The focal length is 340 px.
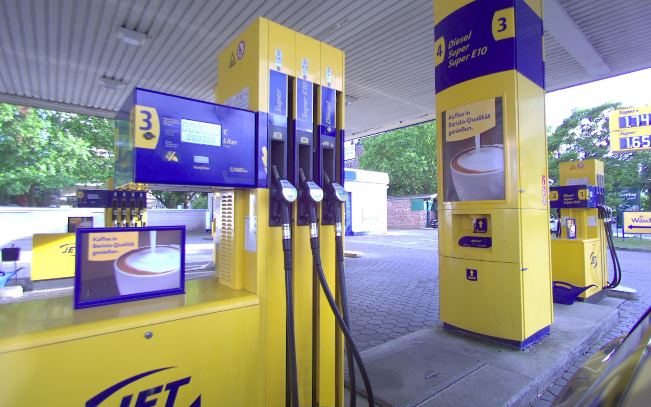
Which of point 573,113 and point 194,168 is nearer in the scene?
point 194,168

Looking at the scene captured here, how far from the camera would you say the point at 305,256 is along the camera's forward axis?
10512 millimetres

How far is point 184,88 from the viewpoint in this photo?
1270 mm

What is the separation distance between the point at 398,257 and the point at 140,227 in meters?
7.56

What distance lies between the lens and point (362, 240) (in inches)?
770

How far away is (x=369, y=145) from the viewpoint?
1633 inches

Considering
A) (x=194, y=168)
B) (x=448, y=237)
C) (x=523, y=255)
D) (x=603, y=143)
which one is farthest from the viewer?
(x=603, y=143)

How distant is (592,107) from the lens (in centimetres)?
2239

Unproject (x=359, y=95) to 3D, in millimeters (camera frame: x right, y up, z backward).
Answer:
(208, 538, -1806)

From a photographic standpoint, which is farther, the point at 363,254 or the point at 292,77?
the point at 363,254

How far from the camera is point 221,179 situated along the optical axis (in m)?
1.55

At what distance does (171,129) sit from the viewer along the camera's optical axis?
4.00 ft

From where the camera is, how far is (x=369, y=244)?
1662 centimetres

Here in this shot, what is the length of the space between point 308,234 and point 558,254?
659 cm

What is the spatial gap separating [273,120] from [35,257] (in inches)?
276

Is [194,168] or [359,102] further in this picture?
[359,102]

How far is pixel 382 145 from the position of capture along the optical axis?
4038cm

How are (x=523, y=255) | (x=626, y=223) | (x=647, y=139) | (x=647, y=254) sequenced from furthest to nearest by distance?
(x=626, y=223) > (x=647, y=139) > (x=647, y=254) > (x=523, y=255)

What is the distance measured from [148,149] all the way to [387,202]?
82.1 ft

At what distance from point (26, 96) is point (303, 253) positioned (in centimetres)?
934

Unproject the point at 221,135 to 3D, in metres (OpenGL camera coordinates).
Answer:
(-0.40, 0.25, -1.34)

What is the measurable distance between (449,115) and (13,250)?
7951mm

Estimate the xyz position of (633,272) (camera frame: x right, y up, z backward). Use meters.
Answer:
(8.53, -1.91, -9.18)
